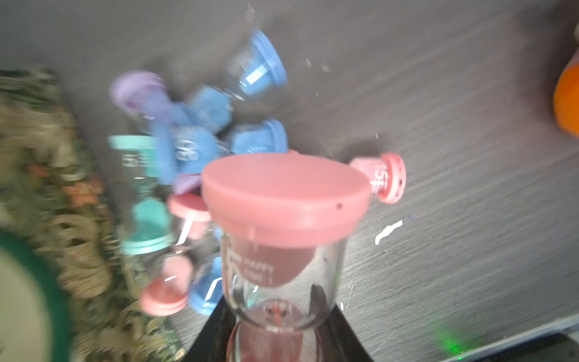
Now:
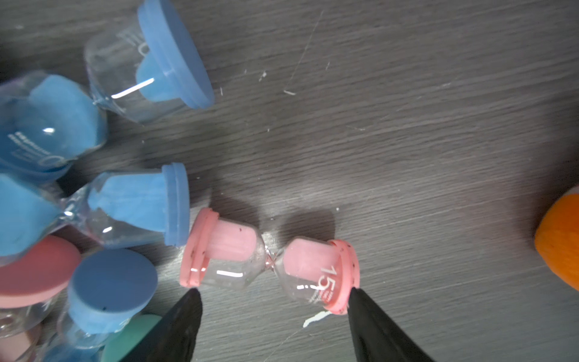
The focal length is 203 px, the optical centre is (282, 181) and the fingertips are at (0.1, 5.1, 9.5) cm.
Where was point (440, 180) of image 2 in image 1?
[450, 96]
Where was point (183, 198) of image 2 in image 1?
[281, 142]
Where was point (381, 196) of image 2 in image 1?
[407, 119]
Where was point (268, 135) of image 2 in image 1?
[318, 98]
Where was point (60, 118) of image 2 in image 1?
[215, 104]
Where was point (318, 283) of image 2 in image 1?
[375, 176]
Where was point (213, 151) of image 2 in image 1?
[288, 116]
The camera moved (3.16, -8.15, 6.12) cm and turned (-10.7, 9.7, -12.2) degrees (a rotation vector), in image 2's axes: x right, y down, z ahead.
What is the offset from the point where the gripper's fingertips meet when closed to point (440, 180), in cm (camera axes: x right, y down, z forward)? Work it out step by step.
Match in image 1: (450, 96)
Lens distortion: small, but non-square pixels can throw off triangulation
Depth by eye ≈ 14.5 cm
Right of the camera = (x − centre x) × depth ÷ focal length = (440 − 282) × 14.5 ÷ 203 = 11.3 cm
Down from the camera = (y − centre y) × depth ÷ focal length = (180 − 181) × 14.5 ÷ 203 = -0.1 cm
Offset = (right, down, depth) − fingertips = (11.3, -0.1, 14.5) − (0.1, 5.1, 9.5) = (11.2, -5.2, 5.0) cm
Would closing now pinch that exact spot? no
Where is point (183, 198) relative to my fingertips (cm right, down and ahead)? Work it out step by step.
Match in image 1: (281, 142)
Lens distortion: small
With the camera's turn undone = (281, 142) rotated by (10.7, -9.7, 12.2) degrees = (259, 97)
Disparity in y = 97 − 198 = -101 px
Pixels from centre = 97 − 181 = -84 px
Depth = (focal length × move down − pixels from centre × move ahead) ÷ disparity = (203 × (-8.15) − (-84) × 6.12) ÷ (-101) = (-1654.45 − (-514.08)) ÷ (-101) = -1140.37 ÷ (-101) = 11.3 cm
Right of the camera = (x − centre x) × depth ÷ focal length = (183 − 282) × 11.3 ÷ 203 = -5.5 cm
Down from the camera = (y − centre y) × depth ÷ focal length = (198 − 181) × 11.3 ÷ 203 = 0.9 cm
Offset = (right, down, depth) − fingertips = (-5.5, 0.9, 11.3) − (0.1, 5.1, 9.5) = (-5.6, -4.2, 1.8) cm
Would closing now pinch that exact spot? no
